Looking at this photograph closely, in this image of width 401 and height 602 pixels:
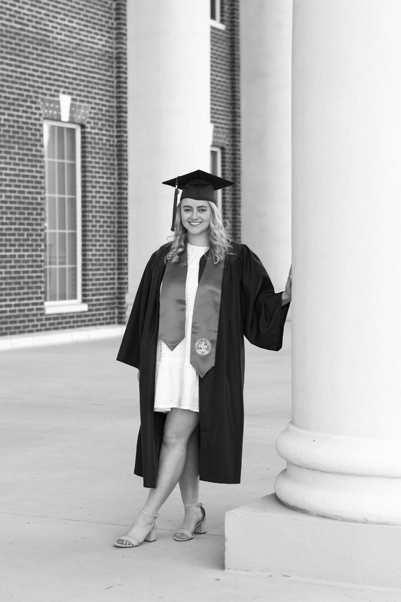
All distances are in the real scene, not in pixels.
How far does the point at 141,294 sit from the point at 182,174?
8640 millimetres

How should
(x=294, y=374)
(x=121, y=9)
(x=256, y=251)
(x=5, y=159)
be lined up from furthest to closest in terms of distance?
1. (x=256, y=251)
2. (x=121, y=9)
3. (x=5, y=159)
4. (x=294, y=374)

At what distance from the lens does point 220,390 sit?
13.9 ft

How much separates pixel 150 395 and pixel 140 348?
0.26 m

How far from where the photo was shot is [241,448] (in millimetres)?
4324

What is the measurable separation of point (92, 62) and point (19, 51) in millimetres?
1604

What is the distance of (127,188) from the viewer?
47.1 feet

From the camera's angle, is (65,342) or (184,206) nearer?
(184,206)

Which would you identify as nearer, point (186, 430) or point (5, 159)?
point (186, 430)

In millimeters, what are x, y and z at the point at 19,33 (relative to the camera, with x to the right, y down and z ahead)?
(-2372, -3515, 12367)

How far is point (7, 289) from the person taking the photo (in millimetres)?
12180

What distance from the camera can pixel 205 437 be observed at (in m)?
4.29

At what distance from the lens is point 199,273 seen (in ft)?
14.4

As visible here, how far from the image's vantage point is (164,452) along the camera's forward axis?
14.3ft

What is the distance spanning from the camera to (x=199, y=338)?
4277 mm

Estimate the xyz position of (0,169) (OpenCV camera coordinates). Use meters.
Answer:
(-2.55, -1.67, 12.02)

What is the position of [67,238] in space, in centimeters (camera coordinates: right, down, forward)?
(-190, -90, 1347)

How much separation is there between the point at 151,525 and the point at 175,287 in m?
1.11

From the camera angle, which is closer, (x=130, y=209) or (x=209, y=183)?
(x=209, y=183)

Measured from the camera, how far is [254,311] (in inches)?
172

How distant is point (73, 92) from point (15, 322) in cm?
343

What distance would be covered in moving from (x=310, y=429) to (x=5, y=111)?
9214 mm

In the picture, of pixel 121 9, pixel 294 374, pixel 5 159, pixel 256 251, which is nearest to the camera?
pixel 294 374
